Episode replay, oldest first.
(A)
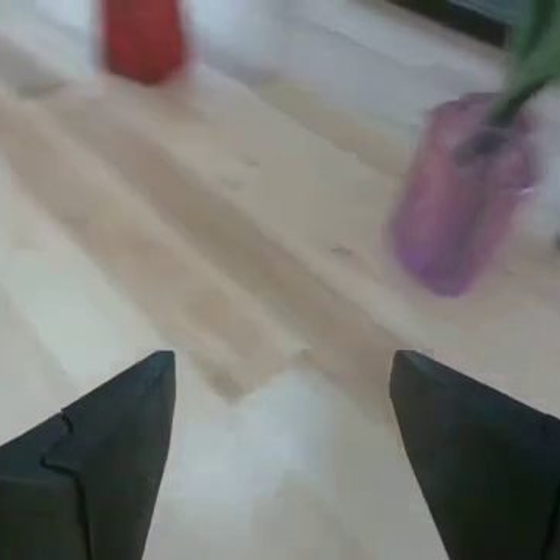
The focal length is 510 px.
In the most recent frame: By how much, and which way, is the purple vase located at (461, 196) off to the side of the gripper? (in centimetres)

Right: 8 cm

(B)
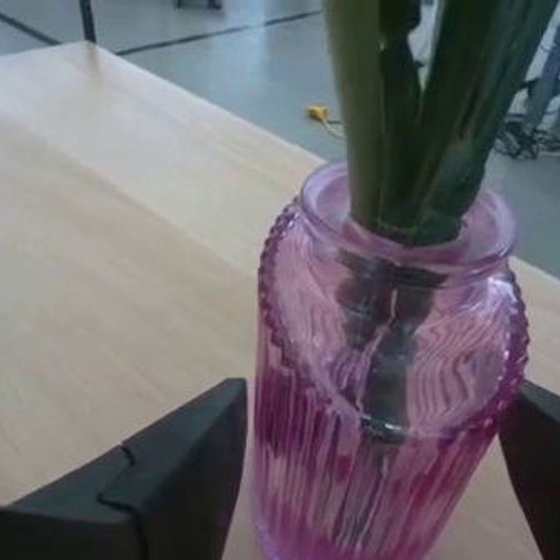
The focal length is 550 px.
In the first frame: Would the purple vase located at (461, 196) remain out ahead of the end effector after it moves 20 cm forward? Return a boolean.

False

